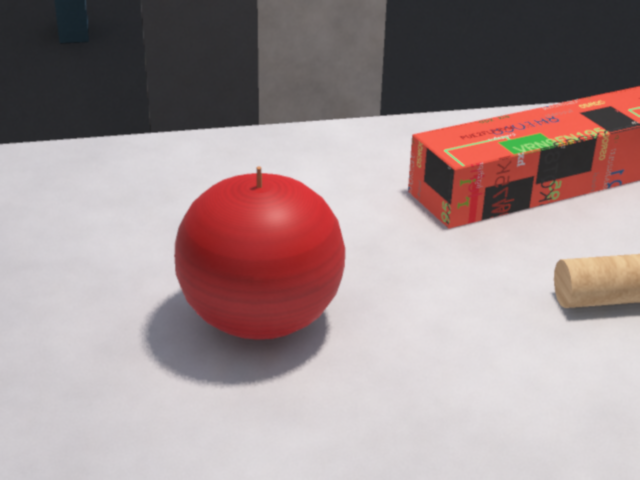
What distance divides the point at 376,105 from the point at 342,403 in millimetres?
1870

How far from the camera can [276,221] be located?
1.529 ft

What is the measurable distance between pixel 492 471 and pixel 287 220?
0.14 metres

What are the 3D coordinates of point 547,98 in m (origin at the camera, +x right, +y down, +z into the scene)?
(0.591, -0.368, 2.697)

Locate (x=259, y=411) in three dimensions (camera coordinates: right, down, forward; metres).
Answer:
(-0.027, 0.077, 0.464)

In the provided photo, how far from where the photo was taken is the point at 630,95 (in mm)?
662

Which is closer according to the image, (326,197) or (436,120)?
(326,197)

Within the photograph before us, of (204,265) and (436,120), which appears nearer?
(204,265)

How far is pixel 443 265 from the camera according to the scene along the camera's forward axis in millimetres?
566

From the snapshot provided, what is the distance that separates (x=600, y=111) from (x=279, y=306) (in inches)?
11.02

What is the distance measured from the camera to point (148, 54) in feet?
5.76

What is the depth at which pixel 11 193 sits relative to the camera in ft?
2.04

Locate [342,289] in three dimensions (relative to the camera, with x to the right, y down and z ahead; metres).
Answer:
(0.012, 0.026, 0.545)

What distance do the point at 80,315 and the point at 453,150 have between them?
0.746ft

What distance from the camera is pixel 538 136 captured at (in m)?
0.61

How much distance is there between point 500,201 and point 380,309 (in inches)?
4.69

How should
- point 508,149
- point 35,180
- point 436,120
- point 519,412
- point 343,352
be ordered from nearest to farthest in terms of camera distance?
point 519,412 < point 343,352 < point 508,149 < point 35,180 < point 436,120

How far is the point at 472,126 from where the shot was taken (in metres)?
0.62

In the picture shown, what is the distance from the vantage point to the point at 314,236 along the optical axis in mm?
472

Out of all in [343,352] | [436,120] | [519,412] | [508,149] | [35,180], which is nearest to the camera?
[519,412]

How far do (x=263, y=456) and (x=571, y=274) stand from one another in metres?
0.18

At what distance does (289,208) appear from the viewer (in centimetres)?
47.2

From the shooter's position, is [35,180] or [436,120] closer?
[35,180]
